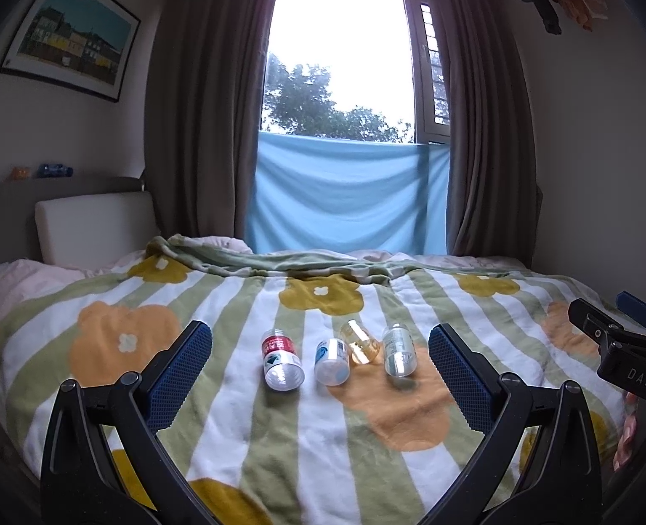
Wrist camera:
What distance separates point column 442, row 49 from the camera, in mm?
I'd say 936 mm.
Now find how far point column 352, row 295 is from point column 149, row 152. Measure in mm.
I'd say 1151 mm.
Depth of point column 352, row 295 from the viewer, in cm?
74.6 cm or so.
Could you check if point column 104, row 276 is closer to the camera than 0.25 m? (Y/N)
N
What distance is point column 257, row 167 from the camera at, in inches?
It's 48.5 in away.
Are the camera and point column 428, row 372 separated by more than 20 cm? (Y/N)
Y
